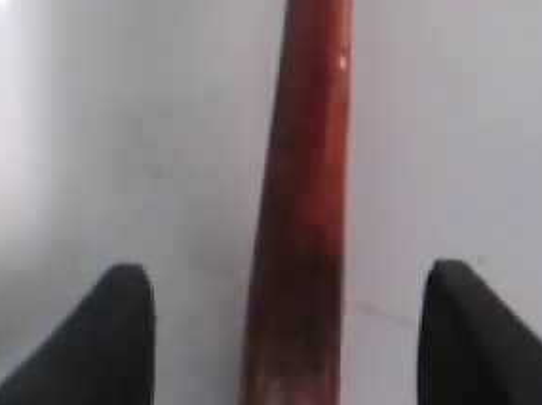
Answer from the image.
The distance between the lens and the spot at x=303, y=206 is 136 mm.
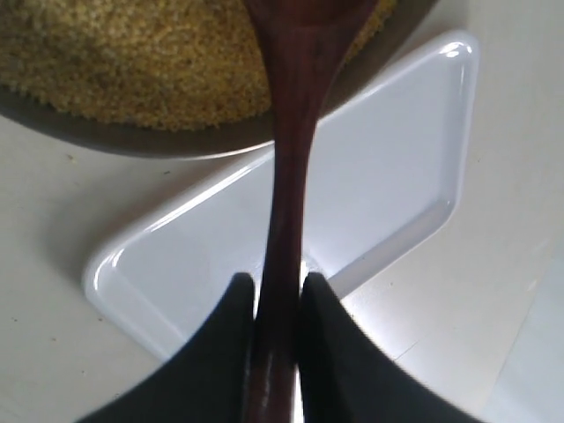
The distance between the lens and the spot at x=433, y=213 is 375 mm.
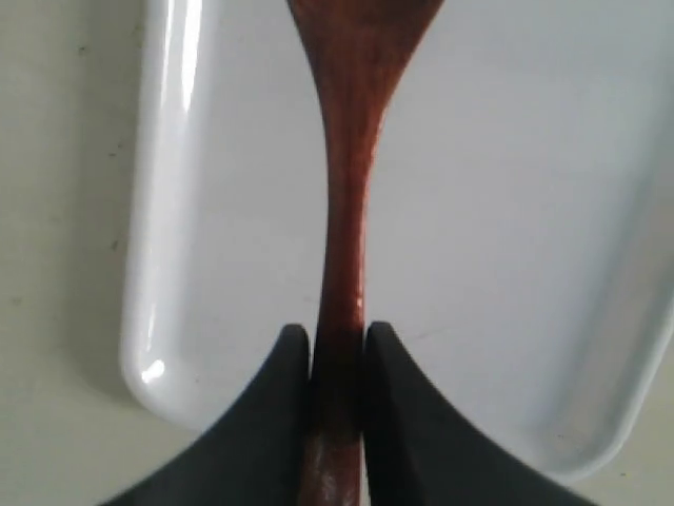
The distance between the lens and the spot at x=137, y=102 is 174 mm.
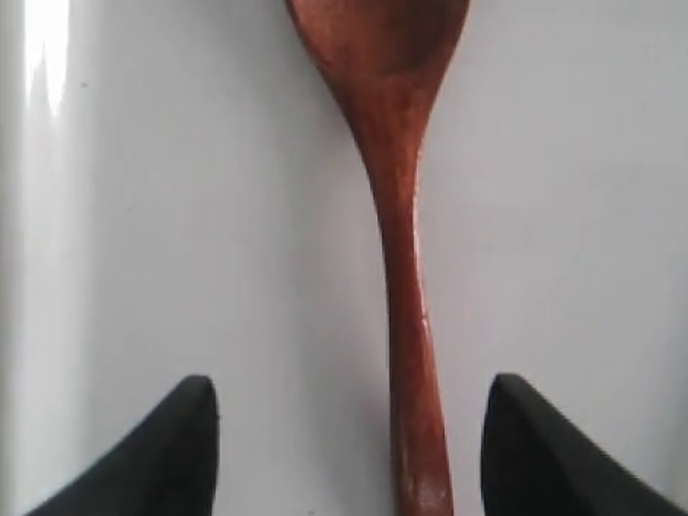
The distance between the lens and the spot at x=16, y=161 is 162 mm.
